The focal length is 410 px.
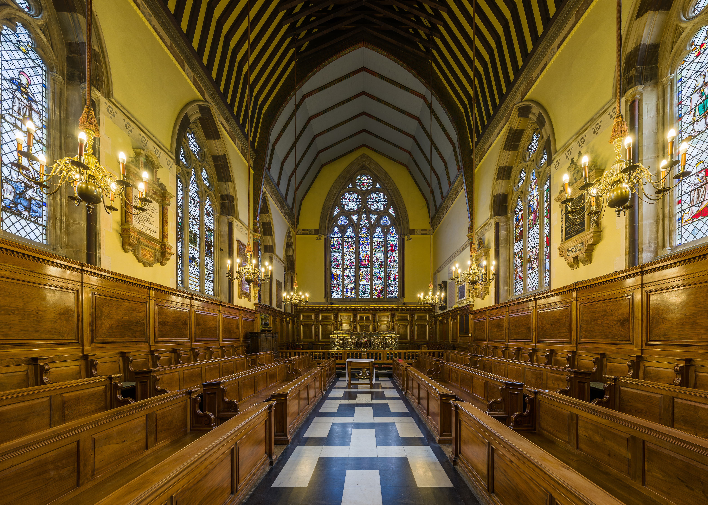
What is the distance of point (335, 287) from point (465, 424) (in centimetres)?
1675

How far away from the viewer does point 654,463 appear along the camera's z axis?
9.41 feet

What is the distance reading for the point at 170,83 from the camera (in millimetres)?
8328

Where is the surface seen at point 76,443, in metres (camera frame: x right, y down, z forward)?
(-2.03, 1.40, 3.07)

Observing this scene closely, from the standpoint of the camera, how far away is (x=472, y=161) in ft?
39.5

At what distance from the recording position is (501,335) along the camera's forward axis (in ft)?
34.7

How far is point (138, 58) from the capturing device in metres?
7.08

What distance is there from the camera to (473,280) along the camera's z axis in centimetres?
842

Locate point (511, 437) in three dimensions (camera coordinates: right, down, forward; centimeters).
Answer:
(119, 139, 310)

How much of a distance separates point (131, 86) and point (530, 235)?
906 centimetres

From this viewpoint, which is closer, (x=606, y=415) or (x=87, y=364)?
(x=606, y=415)

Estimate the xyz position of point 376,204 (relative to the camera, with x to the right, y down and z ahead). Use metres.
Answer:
(1.21, -2.50, 21.53)

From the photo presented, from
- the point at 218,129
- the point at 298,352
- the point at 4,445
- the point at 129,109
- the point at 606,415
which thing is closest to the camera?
the point at 4,445

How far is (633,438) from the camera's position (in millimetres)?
3074

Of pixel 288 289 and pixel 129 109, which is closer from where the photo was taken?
pixel 129 109

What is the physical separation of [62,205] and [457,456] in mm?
6190

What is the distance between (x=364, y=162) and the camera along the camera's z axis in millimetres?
21501

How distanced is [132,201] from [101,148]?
45.4 inches

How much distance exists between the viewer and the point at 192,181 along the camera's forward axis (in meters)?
10.6

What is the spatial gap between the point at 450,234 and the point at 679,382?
1209 centimetres

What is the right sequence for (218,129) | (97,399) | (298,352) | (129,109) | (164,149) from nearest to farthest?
1. (97,399)
2. (129,109)
3. (164,149)
4. (218,129)
5. (298,352)

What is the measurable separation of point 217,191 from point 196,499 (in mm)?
10035

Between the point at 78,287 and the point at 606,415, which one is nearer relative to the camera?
the point at 606,415
